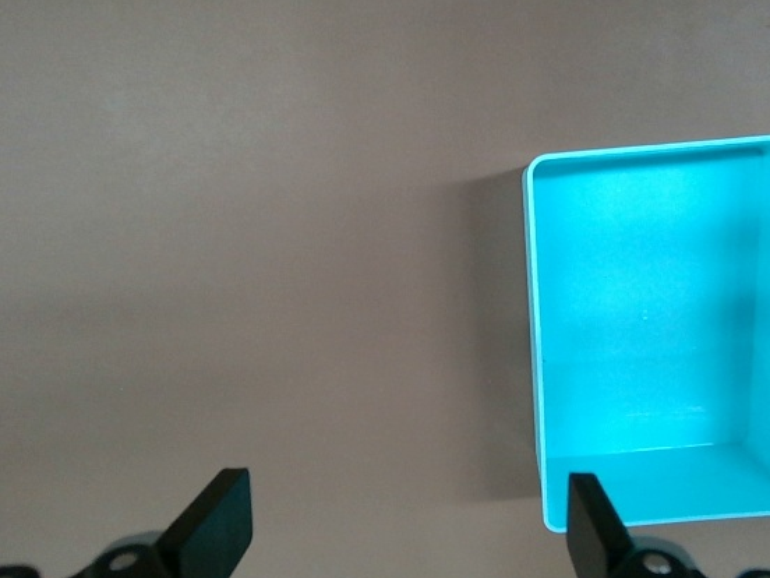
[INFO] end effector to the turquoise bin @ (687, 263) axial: 14 inches
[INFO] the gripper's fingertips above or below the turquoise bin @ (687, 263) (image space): below
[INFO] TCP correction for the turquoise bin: 9 inches right, 2 inches up
